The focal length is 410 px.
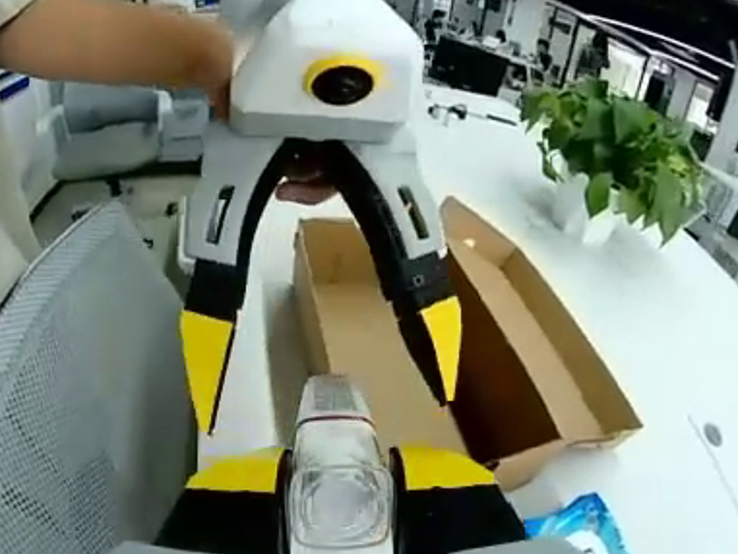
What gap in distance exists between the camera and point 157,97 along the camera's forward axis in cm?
151.0

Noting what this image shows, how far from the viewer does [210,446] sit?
299 mm

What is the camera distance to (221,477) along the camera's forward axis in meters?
0.086

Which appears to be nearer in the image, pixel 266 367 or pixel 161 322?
pixel 161 322

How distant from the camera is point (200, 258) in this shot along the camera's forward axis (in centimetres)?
15.4

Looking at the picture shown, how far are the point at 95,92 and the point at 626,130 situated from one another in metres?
1.945

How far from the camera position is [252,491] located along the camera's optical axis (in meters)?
0.083

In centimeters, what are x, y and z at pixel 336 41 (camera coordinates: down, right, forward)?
(-7.9, -1.0, 12.0)

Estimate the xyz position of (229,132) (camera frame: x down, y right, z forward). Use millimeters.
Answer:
(-62, -60, 161)

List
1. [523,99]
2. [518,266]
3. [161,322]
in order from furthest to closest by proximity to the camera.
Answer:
[523,99], [518,266], [161,322]

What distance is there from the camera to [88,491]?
0.681 ft

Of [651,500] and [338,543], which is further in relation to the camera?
[651,500]

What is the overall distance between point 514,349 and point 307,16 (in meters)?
0.287

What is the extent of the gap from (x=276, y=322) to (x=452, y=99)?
1359 millimetres

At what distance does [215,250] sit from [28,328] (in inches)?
6.48

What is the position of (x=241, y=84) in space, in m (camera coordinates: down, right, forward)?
(-0.074, -0.048, 0.138)

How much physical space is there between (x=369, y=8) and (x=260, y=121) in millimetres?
62

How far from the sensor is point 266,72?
13.0 cm

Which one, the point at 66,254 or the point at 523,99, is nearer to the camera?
the point at 66,254

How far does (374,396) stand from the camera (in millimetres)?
370

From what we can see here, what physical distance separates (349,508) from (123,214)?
1.030 ft

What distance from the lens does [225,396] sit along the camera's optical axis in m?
0.341

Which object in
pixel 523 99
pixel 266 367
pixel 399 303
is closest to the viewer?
pixel 399 303
